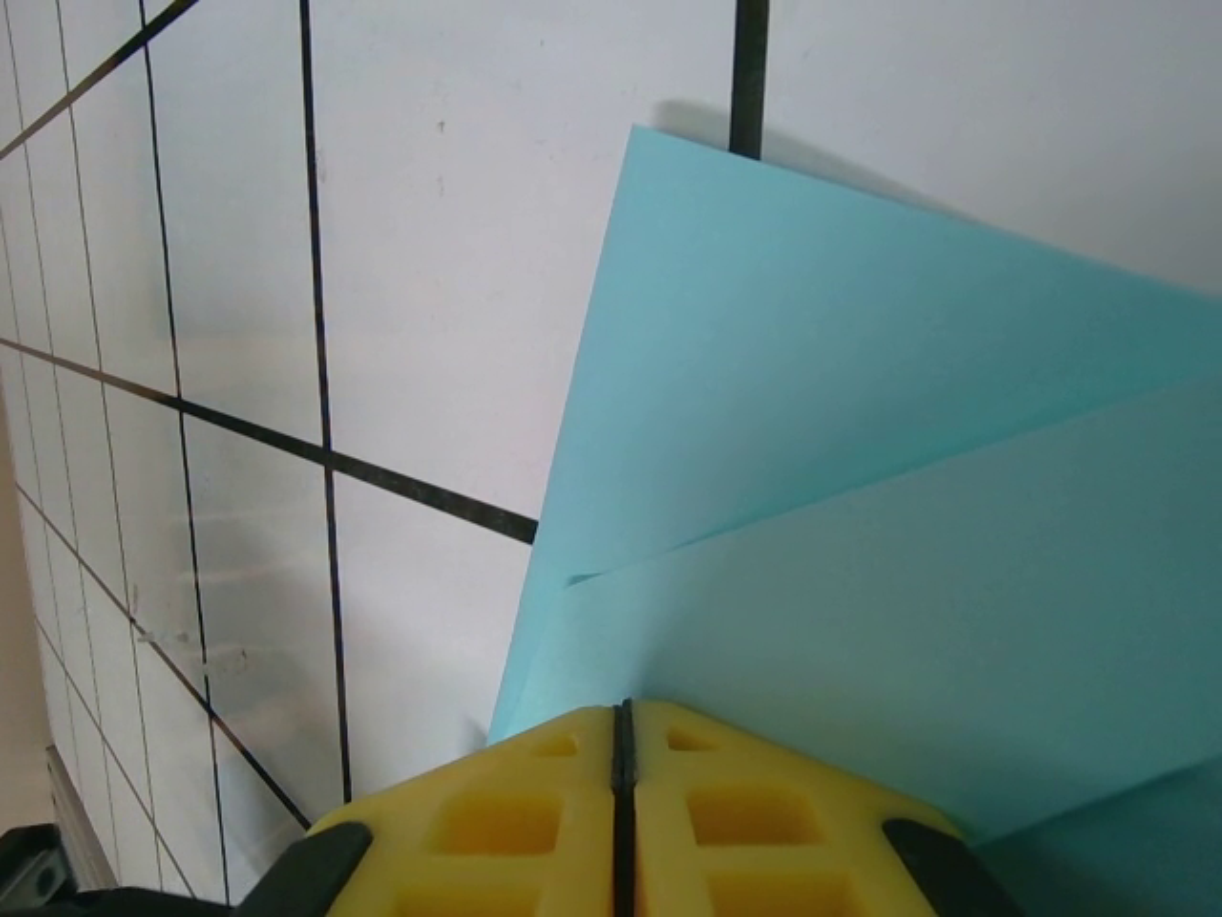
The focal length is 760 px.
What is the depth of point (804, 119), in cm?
7.0
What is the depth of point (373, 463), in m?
0.140
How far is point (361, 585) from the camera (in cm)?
15.1
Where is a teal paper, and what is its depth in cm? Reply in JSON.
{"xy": [982, 631], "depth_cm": 6.5}
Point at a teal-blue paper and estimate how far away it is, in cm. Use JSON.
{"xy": [799, 339], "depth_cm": 7.4}
